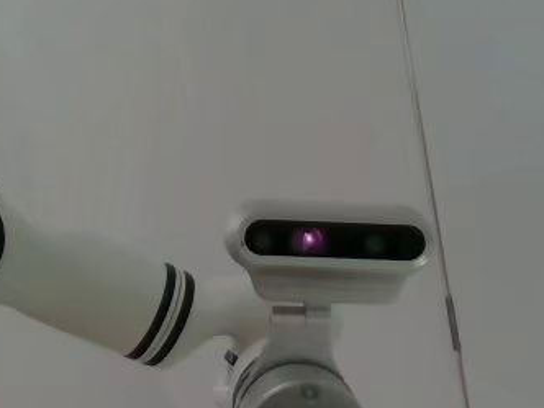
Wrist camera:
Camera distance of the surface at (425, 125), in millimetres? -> 782 mm
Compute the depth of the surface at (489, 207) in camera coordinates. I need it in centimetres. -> 78.2 cm
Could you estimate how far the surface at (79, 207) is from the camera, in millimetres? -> 790 mm
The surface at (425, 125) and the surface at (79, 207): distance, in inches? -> 11.1 in
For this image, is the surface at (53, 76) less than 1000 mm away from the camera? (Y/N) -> Y
